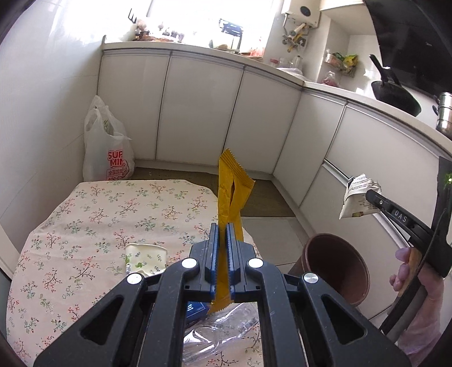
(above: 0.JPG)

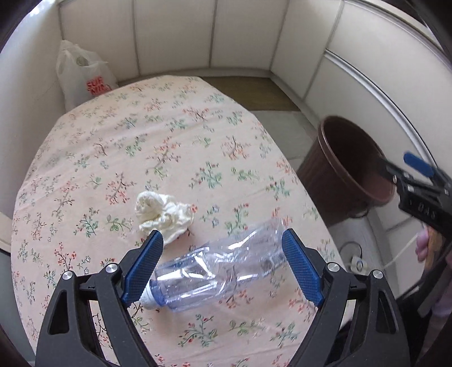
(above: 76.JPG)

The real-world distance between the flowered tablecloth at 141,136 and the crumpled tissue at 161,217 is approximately 7.0 inches.
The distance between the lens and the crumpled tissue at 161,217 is 7.7 inches.
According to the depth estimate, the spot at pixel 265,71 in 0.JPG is 33.3 inches from the camera.
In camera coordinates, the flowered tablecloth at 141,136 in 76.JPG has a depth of 11.3 inches.
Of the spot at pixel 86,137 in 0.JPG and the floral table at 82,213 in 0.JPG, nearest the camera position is the floral table at 82,213 in 0.JPG.
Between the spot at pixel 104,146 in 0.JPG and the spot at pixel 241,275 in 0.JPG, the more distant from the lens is the spot at pixel 104,146 in 0.JPG.
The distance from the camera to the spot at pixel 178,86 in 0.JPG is 31.7 inches.
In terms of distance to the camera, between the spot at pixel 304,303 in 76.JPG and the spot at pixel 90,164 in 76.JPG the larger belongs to the spot at pixel 90,164 in 76.JPG.
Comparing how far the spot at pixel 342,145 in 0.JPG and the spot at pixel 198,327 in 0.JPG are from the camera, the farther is the spot at pixel 342,145 in 0.JPG.
